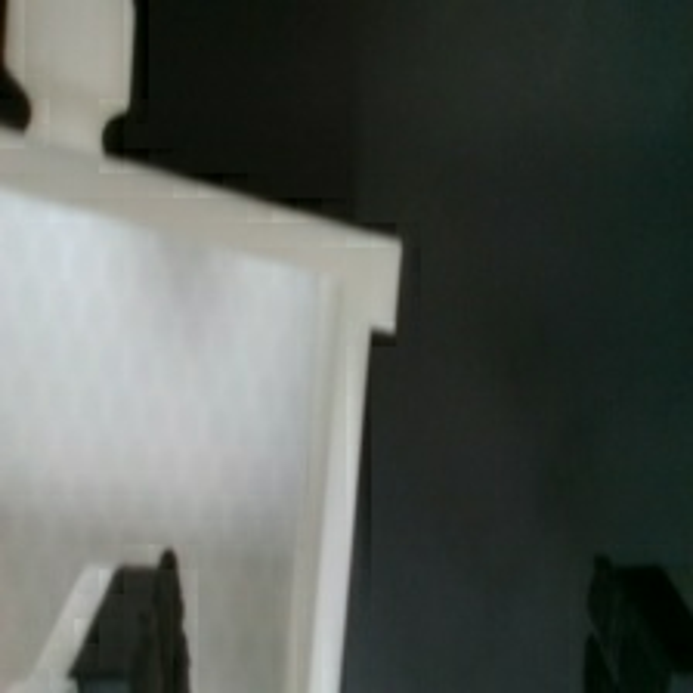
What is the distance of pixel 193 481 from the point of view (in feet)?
0.375

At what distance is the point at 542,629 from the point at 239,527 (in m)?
0.082

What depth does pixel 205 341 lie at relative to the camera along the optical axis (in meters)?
0.113

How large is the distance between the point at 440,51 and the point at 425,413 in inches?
1.98

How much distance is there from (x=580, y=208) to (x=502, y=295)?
0.024 meters

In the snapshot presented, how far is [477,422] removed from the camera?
126 millimetres

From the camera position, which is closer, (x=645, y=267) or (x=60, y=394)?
(x=60, y=394)

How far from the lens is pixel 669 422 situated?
135 mm

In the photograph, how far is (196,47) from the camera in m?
0.110

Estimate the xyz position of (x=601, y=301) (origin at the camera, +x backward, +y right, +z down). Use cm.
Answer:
(-13.0, 6.6, -0.6)

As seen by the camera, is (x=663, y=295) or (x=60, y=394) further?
(x=663, y=295)

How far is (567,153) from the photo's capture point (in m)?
0.126

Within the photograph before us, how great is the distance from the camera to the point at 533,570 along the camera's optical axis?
131 millimetres

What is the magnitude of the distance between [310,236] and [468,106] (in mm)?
62

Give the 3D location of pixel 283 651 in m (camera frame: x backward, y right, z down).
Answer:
(-0.120, -0.017, 0.043)

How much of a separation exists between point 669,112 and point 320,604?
0.118 meters

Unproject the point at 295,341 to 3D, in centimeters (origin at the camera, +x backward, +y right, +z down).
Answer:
(-11.6, -1.3, 0.0)

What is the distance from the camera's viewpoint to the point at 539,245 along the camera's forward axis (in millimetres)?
126

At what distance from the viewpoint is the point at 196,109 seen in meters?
0.111

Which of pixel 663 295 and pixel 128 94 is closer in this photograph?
pixel 128 94
